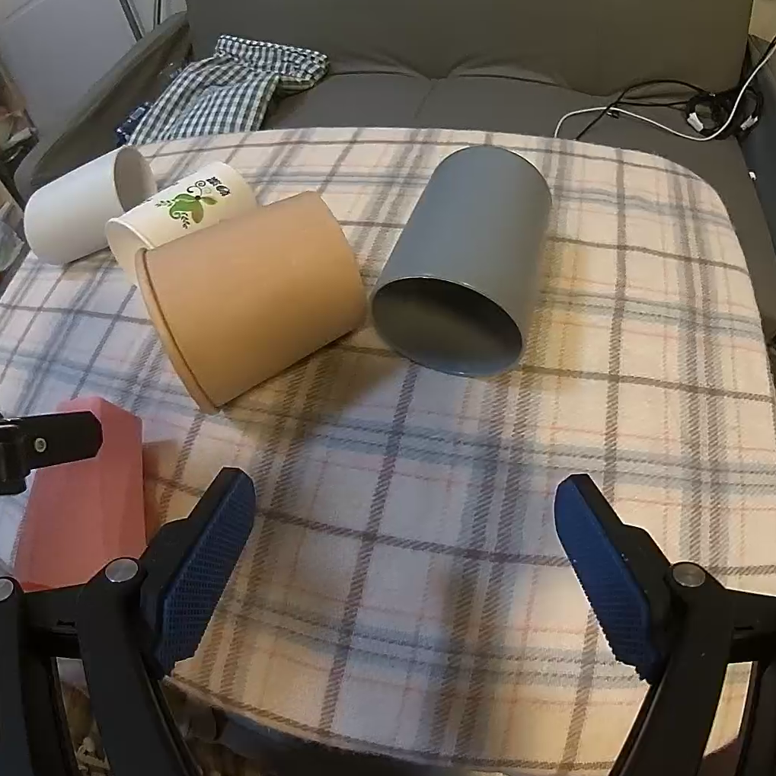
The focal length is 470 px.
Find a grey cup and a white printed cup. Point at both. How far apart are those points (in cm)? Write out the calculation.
Grey cup: pixel (468, 259), depth ≈ 17.9 cm
White printed cup: pixel (179, 213), depth ≈ 23.5 cm
Gap across the image ≈ 15.8 cm
Depth gap = 23.5 − 17.9 = 5.6 cm
Distance = √(gap across the image² + depth gap²) = √(15.8² + 5.6²) = 16.8 cm
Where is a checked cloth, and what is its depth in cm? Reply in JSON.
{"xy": [225, 84], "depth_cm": 74.9}
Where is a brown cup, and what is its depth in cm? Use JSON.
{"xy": [255, 297], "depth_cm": 18.2}
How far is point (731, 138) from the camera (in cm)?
63.0
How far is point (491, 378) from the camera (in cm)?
22.6
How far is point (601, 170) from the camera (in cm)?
30.1
